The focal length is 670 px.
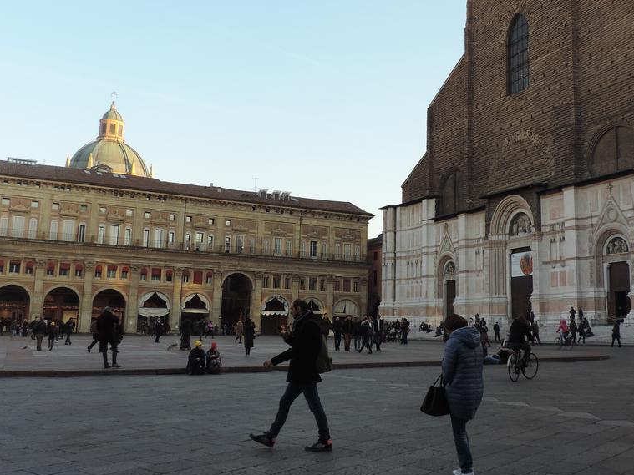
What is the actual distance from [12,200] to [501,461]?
5530cm

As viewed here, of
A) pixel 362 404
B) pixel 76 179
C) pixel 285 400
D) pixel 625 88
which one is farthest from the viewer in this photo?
pixel 76 179

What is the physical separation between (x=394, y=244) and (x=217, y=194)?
56.2 ft

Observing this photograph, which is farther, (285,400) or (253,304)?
(253,304)

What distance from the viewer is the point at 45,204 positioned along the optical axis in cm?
5601

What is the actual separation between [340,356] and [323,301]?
4010cm

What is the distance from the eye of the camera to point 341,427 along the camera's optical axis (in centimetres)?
849

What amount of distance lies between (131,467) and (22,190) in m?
54.1

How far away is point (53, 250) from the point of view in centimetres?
5543

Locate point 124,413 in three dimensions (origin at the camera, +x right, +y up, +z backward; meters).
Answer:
(-2.63, -2.42, -9.63)

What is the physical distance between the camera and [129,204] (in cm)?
5857

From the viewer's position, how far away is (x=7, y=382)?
46.2ft

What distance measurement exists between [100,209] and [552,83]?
37.3 metres

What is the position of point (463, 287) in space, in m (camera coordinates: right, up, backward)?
(10.57, -3.62, -47.88)

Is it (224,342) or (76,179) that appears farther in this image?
(76,179)

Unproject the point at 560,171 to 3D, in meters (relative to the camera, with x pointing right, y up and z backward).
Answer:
(15.16, 4.11, -40.65)

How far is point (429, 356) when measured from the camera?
2463 cm

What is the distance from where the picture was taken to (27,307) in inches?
2180

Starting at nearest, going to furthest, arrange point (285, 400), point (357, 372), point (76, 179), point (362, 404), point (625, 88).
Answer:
point (285, 400) < point (362, 404) < point (357, 372) < point (625, 88) < point (76, 179)

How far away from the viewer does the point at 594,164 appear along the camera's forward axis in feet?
128

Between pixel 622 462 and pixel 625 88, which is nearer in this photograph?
pixel 622 462

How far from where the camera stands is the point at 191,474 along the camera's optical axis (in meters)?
5.94

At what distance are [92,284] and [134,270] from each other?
3387 millimetres
